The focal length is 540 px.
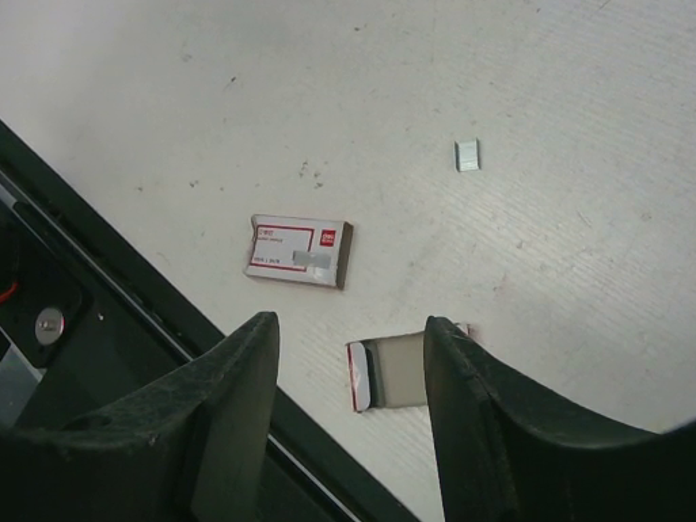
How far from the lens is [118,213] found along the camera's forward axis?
0.410 metres

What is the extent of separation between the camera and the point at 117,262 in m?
0.405

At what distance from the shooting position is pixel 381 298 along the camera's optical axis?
307mm

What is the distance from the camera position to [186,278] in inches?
14.58

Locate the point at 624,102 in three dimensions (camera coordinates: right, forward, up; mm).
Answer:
(144, 272, 83)

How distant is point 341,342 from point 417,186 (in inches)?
3.99

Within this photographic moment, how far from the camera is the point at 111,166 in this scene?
423 millimetres

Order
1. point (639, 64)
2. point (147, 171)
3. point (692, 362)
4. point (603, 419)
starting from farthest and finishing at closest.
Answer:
1. point (147, 171)
2. point (639, 64)
3. point (692, 362)
4. point (603, 419)

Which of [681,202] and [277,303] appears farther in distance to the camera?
[277,303]

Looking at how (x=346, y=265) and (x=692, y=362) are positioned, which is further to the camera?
(x=346, y=265)

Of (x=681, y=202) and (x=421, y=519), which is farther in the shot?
(x=421, y=519)

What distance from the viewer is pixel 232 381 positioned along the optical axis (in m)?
0.096

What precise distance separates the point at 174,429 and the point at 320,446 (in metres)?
0.255

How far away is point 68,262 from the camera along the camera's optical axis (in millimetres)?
417

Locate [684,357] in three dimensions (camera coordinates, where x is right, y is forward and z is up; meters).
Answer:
(0.155, 0.240, -0.044)

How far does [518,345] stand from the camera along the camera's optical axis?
272 millimetres

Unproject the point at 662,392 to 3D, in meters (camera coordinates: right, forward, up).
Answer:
(0.145, 0.241, -0.061)

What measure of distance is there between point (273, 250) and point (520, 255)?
0.146 m

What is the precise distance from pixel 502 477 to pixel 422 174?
253 millimetres

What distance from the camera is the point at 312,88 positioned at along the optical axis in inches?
13.99

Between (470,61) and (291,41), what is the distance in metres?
0.131

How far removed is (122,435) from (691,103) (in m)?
0.295

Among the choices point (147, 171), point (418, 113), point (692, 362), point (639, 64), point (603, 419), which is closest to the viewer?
point (603, 419)
